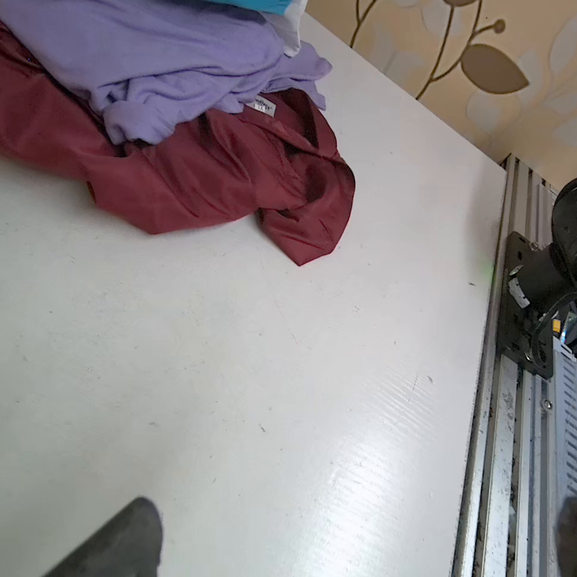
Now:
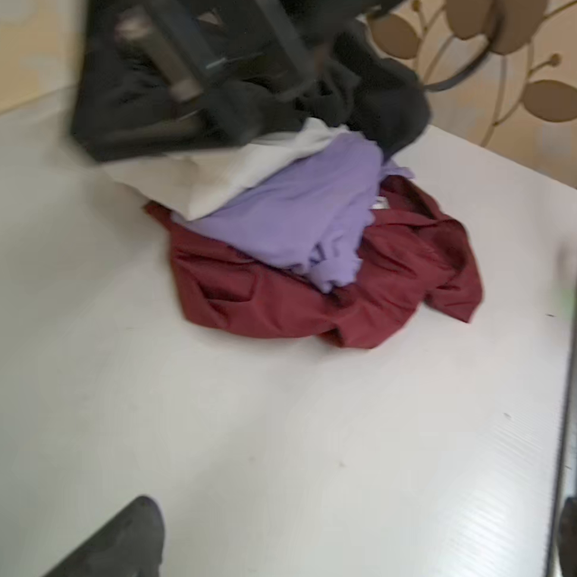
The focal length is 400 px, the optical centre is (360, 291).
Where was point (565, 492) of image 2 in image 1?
[478, 454]
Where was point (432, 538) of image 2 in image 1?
[356, 505]
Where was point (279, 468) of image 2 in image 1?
[186, 434]
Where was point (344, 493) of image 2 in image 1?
[264, 461]
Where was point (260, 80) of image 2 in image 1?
moved
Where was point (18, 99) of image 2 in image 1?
out of view
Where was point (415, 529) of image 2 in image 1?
[339, 497]
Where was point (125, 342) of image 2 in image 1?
out of view
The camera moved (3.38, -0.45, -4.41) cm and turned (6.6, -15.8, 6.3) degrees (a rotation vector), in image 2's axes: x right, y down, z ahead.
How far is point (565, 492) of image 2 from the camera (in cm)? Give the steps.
Same point in image 1: (478, 454)
Lens distortion: small, but non-square pixels can throw off triangulation
Depth ≈ 32.6 cm
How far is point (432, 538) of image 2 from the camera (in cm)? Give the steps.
Same point in image 1: (356, 505)
Lens distortion: small, but non-square pixels can throw off triangulation
Depth ≈ 28.8 cm
